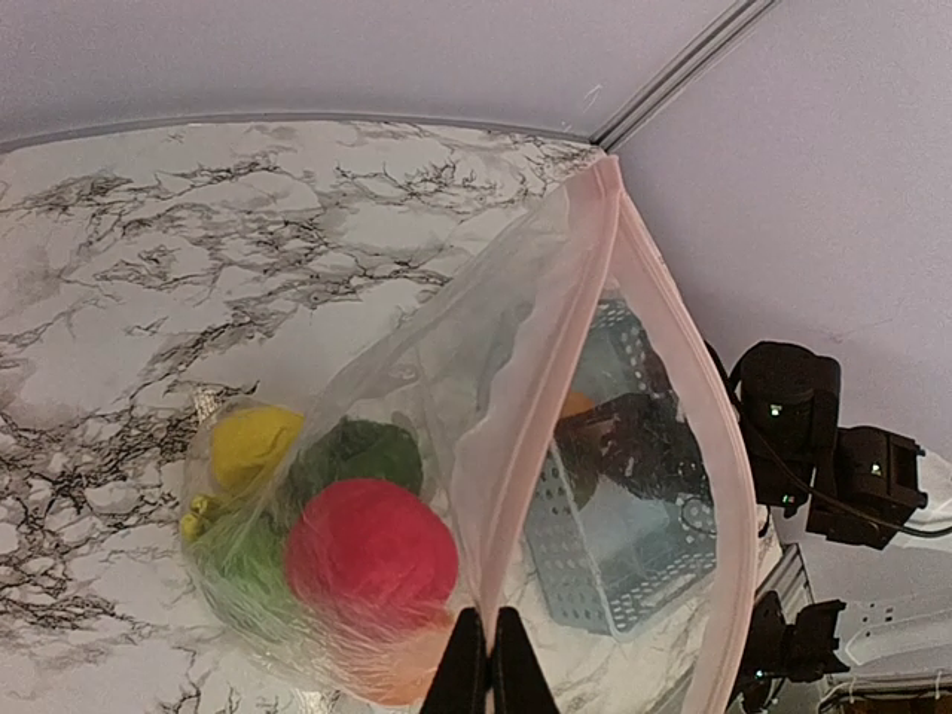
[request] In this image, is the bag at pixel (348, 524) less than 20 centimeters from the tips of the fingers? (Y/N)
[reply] Y
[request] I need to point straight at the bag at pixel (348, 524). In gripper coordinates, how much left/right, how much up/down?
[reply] 5.8 centimeters to the left, 5.4 centimeters down
